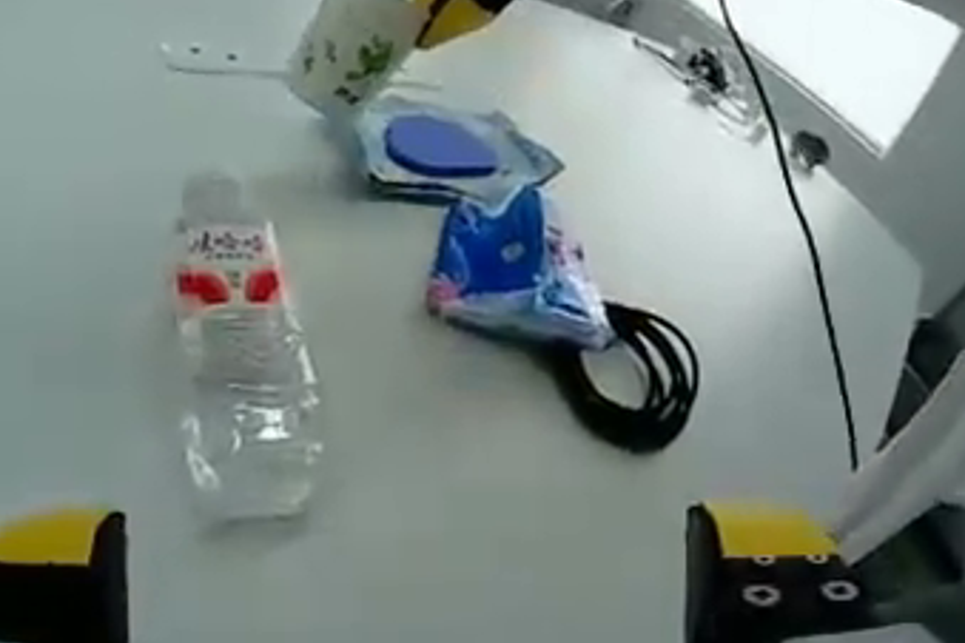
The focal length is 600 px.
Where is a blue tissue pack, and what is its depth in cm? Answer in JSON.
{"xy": [510, 274], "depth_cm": 37.8}
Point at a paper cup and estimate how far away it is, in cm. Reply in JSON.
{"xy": [360, 38], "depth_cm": 31.8}
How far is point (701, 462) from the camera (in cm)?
33.3
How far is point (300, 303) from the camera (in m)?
0.312
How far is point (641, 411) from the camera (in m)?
0.337
